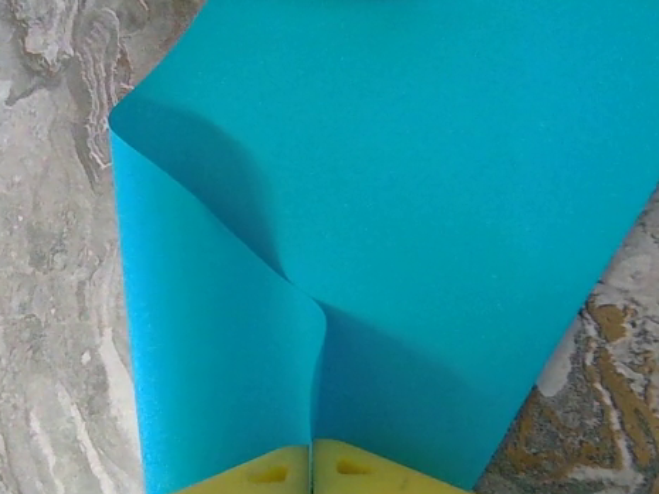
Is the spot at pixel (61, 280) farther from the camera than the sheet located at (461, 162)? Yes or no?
yes
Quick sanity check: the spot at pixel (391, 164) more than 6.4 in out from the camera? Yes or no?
no
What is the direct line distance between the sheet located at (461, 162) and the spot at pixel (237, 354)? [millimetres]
52 mm
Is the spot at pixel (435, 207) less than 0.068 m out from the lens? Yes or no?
no
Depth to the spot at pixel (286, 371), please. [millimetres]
97 mm
